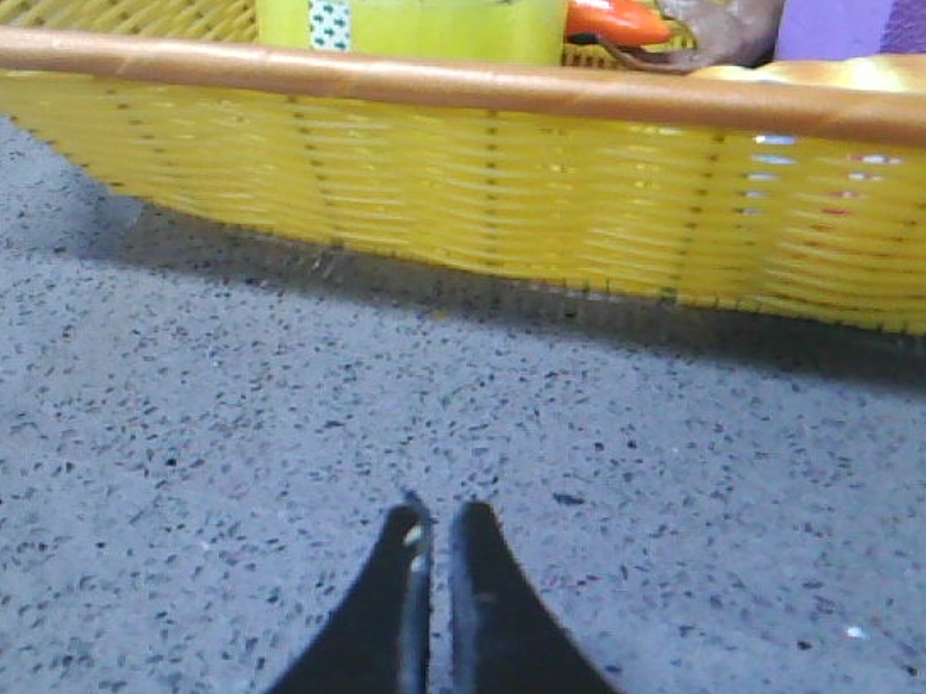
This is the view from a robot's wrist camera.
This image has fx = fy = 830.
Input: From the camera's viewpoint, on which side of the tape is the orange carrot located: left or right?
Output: Right
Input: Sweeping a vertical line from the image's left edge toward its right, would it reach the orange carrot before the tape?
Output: No
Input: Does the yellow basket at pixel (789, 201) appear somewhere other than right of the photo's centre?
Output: No
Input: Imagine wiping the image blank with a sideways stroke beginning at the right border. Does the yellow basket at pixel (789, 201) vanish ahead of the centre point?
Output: Yes
